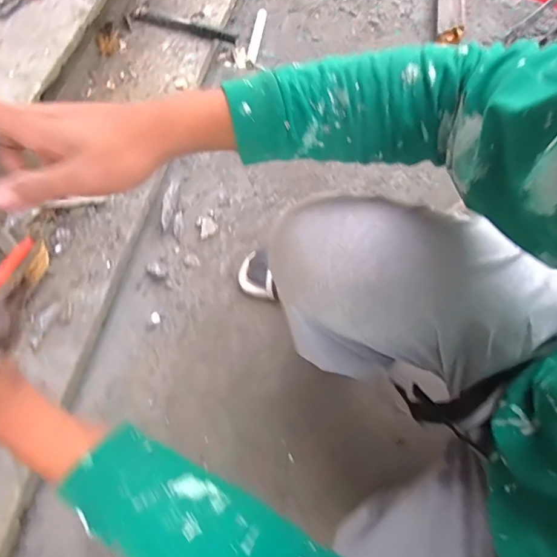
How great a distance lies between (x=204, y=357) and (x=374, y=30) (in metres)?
1.09

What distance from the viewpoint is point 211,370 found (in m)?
0.78

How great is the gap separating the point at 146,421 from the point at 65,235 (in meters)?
0.40

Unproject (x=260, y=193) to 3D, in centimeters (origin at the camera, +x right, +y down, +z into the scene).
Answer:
(-4.3, -19.8, 95.4)

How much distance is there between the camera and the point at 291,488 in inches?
27.73

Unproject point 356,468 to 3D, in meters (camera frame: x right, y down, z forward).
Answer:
(0.136, 0.334, 0.738)

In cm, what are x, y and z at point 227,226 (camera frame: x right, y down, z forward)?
(-11.6, -11.6, 91.4)

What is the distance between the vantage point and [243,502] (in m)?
0.33

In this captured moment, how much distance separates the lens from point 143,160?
291 millimetres

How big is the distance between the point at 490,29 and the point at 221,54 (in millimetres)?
813

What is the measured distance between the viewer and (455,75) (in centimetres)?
31.1

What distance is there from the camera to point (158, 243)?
896 mm

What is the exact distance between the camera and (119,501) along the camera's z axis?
0.29 metres

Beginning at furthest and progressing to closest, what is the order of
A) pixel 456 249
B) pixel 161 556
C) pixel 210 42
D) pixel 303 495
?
pixel 210 42, pixel 303 495, pixel 456 249, pixel 161 556

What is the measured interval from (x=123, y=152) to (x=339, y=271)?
0.19 metres

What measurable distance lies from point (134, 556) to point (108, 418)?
0.49 m

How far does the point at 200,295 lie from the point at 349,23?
963mm

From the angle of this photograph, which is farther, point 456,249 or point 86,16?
point 86,16

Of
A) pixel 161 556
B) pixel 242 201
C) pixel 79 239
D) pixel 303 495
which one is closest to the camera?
pixel 161 556

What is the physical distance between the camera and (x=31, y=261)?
69.6 cm

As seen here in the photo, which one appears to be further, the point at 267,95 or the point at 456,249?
the point at 456,249

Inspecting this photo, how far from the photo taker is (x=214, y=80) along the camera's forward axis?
108.9cm
